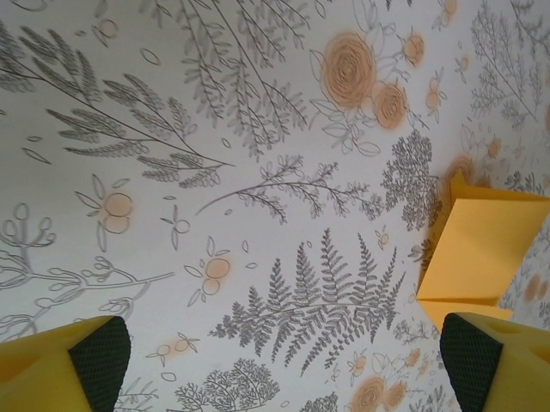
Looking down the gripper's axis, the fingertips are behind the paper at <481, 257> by 15.6 cm.
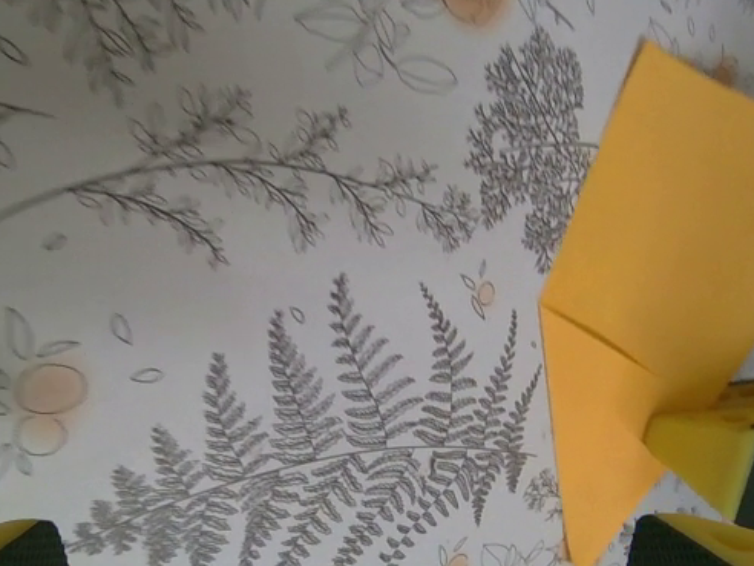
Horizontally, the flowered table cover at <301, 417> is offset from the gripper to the left.
